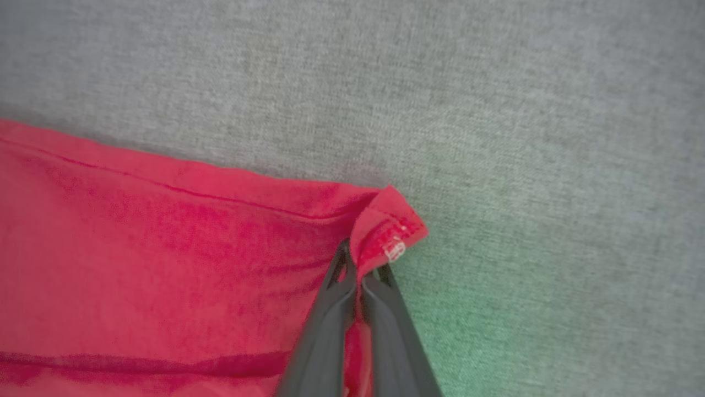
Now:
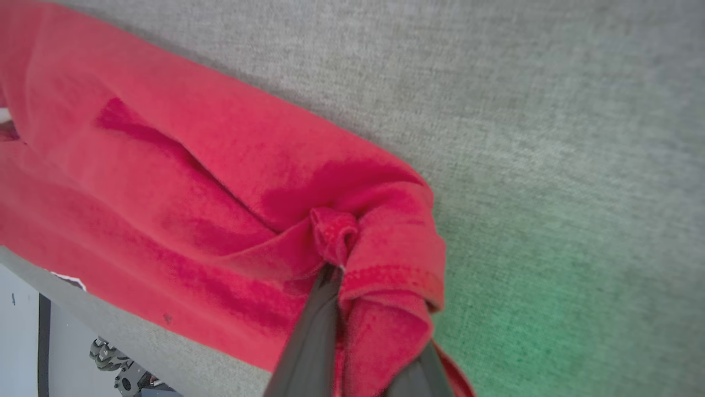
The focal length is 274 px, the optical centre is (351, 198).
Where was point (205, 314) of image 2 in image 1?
out of view
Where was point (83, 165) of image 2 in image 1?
out of view
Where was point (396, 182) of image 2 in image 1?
moved
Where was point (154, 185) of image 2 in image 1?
out of view
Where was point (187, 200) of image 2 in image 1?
out of view
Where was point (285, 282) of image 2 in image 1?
out of view
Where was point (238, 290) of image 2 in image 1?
out of view
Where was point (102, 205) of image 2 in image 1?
out of view
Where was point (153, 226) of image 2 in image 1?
out of view
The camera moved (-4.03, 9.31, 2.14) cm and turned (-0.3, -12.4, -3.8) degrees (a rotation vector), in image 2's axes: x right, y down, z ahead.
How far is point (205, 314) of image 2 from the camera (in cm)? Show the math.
Same point in image 1: out of view, so can't triangulate
Depth ≈ 12.2 cm
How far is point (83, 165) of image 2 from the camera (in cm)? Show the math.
Same point in image 1: out of view, so can't triangulate
Depth ≈ 12.8 cm
